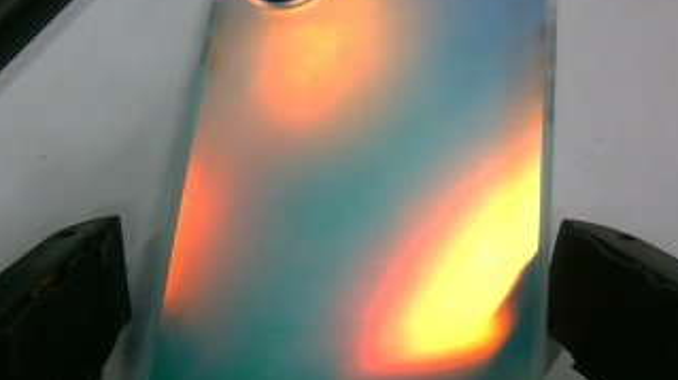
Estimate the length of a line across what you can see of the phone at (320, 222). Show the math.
Physical size ≈ 7.7 cm
Endpoints: (179, 220), (546, 226)
Size in pixels = √((546 − 179)² + (226 − 220)²) = 367 px
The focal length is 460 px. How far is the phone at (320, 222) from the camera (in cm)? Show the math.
Depth = focal length × physical size / size in pixels = 460 × 7.7 / 367 = 9.7 cm
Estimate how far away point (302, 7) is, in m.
0.106
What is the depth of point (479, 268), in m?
0.093
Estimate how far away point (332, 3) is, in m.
0.106
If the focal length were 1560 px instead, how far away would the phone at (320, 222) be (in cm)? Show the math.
Depth = focal length × physical size / size in pixels = 1560 × 7.7 / 367 = 32.7 cm
